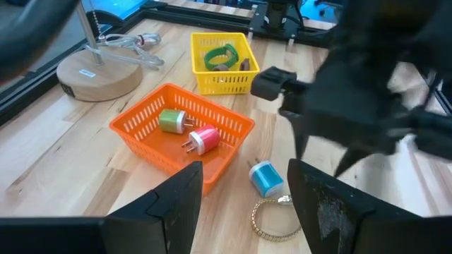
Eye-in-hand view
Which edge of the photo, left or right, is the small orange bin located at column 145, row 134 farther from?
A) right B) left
A
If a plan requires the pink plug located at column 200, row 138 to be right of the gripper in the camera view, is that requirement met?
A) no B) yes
A
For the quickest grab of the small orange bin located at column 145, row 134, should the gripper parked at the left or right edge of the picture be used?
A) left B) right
A
